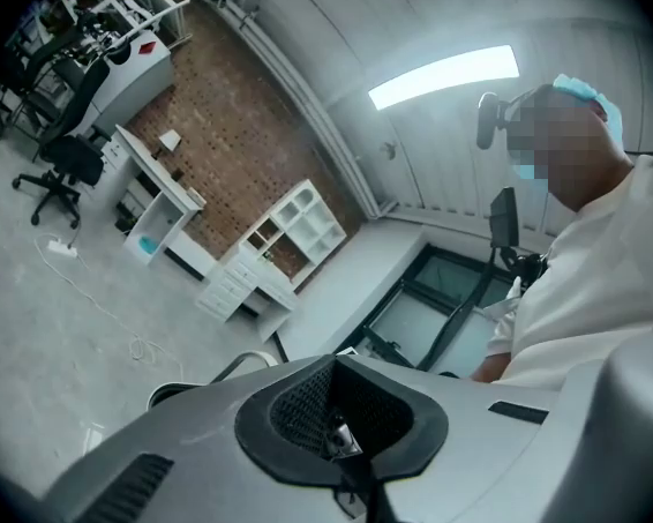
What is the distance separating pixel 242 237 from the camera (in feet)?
6.618

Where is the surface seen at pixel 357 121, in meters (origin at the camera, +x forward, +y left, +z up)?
(1.927, -0.387, 1.823)

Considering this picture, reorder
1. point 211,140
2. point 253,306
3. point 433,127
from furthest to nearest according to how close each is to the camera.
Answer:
point 253,306 > point 211,140 > point 433,127

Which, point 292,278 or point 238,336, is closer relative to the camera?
point 238,336

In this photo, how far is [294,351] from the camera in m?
1.975

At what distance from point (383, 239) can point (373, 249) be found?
23.0 cm

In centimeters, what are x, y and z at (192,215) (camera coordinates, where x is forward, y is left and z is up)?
(158.9, 144.1, 51.5)

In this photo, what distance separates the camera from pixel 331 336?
6.114 ft

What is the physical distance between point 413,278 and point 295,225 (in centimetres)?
173.9

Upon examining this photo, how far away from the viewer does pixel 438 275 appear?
203.7cm

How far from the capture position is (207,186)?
174.3 cm

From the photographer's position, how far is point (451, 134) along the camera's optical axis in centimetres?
125.3

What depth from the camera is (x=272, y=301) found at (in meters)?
2.488

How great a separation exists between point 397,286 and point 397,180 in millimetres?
1492

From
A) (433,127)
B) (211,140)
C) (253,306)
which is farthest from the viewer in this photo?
(253,306)

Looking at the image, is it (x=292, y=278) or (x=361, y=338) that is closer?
(x=361, y=338)

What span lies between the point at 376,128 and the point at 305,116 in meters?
0.947

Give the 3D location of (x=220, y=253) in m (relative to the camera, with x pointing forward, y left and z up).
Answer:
(2.040, 1.350, 0.116)

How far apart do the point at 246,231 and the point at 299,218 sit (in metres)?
0.708

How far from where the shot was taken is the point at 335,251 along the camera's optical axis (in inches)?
111.39

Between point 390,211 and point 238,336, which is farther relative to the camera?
point 390,211

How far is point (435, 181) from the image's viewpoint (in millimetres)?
1821

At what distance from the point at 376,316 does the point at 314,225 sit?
143.1 cm
